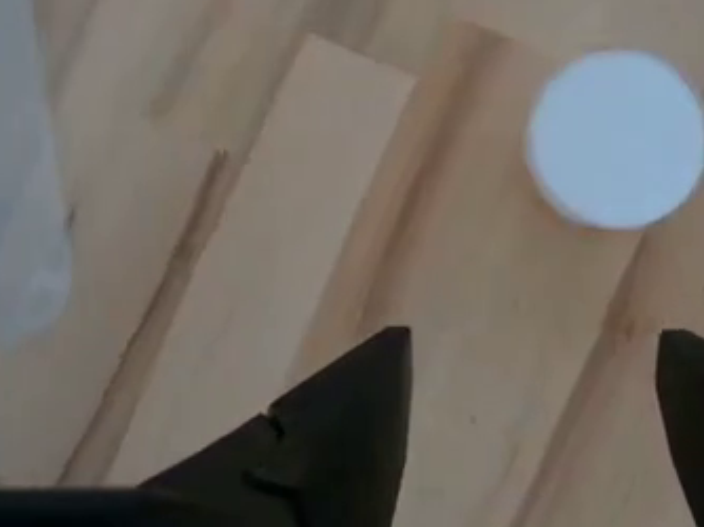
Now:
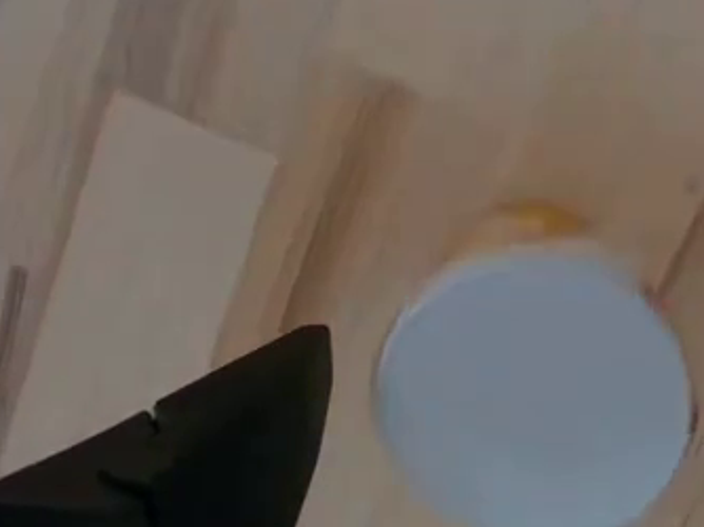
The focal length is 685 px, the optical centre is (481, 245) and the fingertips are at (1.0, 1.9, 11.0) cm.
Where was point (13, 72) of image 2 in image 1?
[241, 19]
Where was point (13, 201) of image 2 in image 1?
[225, 104]
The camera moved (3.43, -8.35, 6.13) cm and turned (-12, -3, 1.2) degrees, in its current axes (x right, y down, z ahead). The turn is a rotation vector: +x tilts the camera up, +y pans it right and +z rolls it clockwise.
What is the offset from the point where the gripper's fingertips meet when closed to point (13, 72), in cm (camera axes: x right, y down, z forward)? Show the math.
In image 1: (241, 19)
Lens distortion: small
Without the rotation = (241, 19) rotated by (12, 3, -1.2) degrees = (253, -143)
Parallax in x = 253 − 13 = 240 px
Pixels from centre = 253 − 481 = -228 px
Depth = (focal length × move right − pixels from centre × move ahead) / parallax = (685 × 3.43 − (-228) × 6.13) / 240 = (2349.55 − (-1397.64)) / 240 = 3747.19 / 240 = 15.6 cm
Right of the camera ≈ -10.8 cm
Down from the camera ≈ -4.0 cm
Offset = (right, down, depth) − fingertips = (-10.8, -4.0, 15.6) − (1.0, 1.9, 11.0) = (-11.8, -5.9, 4.6) cm
Would closing now pinch that exact spot? no
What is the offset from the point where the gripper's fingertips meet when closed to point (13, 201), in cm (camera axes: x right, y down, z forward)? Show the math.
In image 1: (225, 104)
Lens distortion: small
Without the rotation = (225, 104) rotated by (12, 3, -1.2) degrees = (245, -45)
Parallax in y = -45 − 201 = -246 px
Pixels from centre = -45 − 245 = -290 px
Depth = (focal length × move down − pixels from centre × move ahead) / parallax = (685 × (-8.35) − (-290) × 6.13) / (-246) = (-5719.75 − (-1777.7)) / (-246) = -3942.05 / (-246) = 16.0 cm
Right of the camera ≈ -11.1 cm
Down from the camera ≈ -1.0 cm
Offset = (right, down, depth) − fingertips = (-11.1, -1.0, 16.0) − (1.0, 1.9, 11.0) = (-12.1, -2.9, 5.0) cm
Would closing now pinch that exact spot? no
